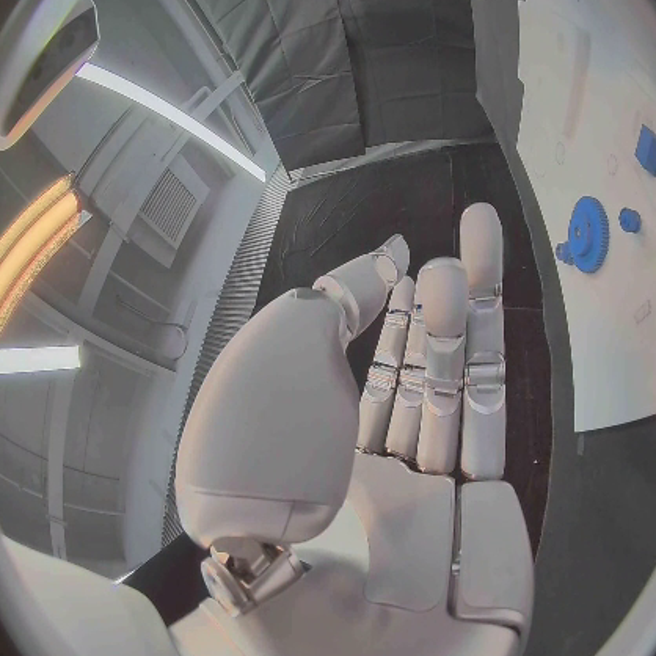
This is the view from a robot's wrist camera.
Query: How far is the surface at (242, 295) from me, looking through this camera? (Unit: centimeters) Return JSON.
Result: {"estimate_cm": 143.1}
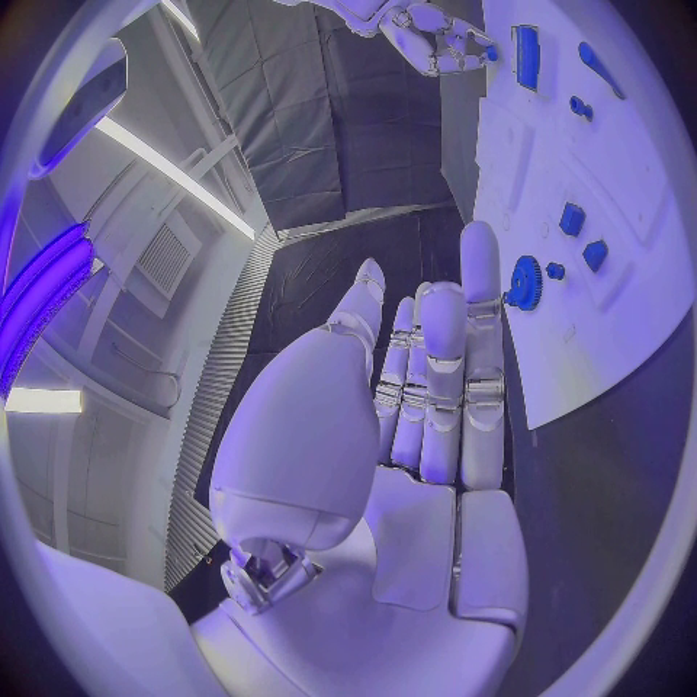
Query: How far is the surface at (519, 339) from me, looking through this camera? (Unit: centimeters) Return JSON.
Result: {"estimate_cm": 23.0}
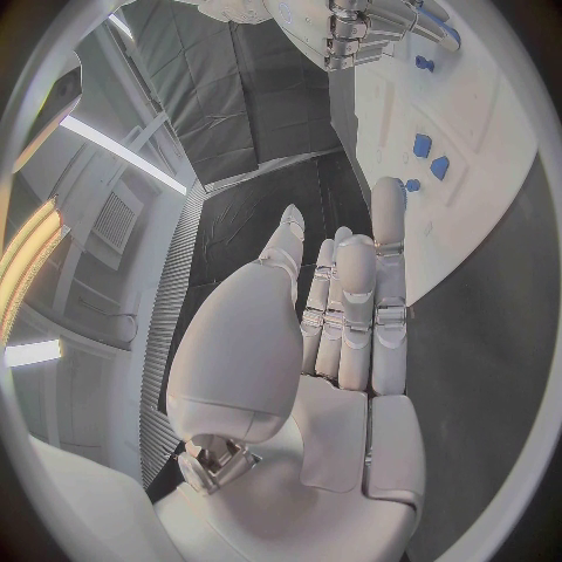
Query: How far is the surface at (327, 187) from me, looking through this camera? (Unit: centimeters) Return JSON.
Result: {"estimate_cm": 103.1}
